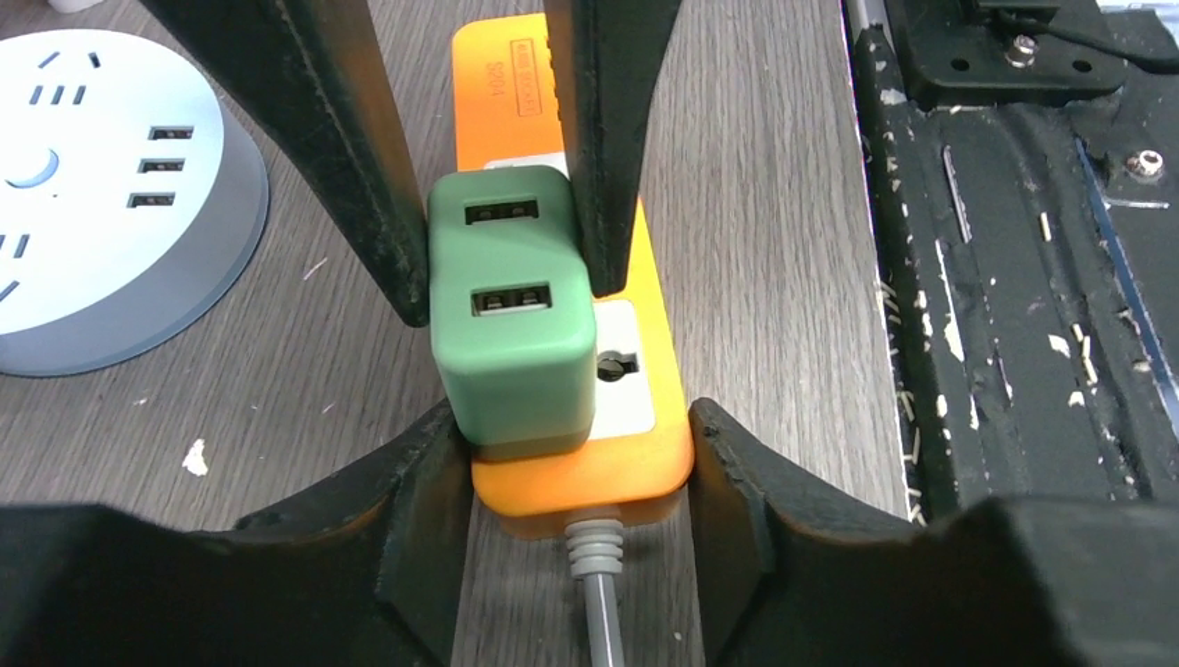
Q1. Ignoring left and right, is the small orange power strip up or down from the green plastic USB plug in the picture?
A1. down

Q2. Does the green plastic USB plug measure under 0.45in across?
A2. no

